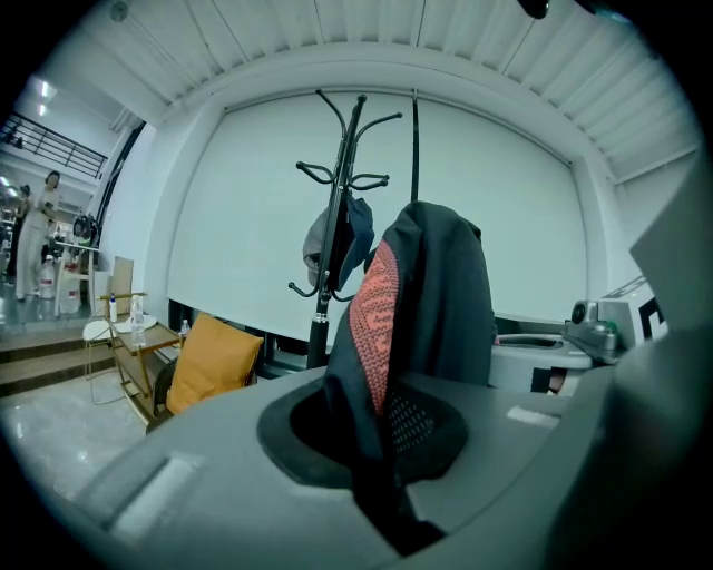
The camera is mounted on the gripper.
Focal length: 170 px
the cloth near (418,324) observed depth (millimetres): 102
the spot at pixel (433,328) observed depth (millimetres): 102
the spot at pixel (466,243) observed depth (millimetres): 108
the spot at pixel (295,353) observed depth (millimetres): 1421
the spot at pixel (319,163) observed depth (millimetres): 874
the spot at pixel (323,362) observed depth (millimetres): 459
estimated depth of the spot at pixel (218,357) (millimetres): 559
